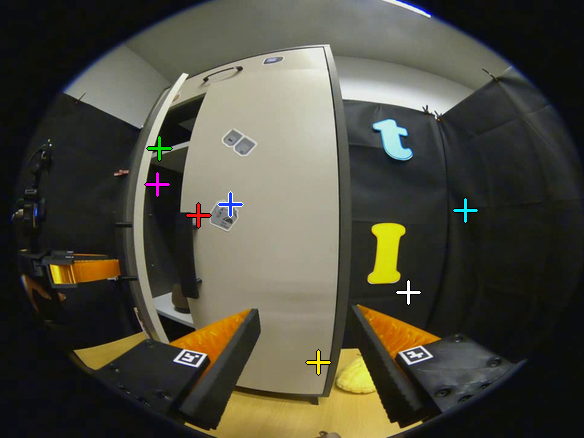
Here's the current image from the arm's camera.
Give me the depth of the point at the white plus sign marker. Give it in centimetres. About 78.9 cm.
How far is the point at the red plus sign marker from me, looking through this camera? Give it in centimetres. About 27.9 cm.
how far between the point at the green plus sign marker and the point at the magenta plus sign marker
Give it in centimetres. About 12.8 cm.
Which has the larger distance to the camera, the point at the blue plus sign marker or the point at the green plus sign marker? The point at the green plus sign marker.
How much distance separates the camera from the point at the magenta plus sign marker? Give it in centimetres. About 47.3 cm.
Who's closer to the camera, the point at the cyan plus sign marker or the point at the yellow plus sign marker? The point at the yellow plus sign marker.
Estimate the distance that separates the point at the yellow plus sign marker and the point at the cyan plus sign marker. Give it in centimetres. About 96.3 cm.
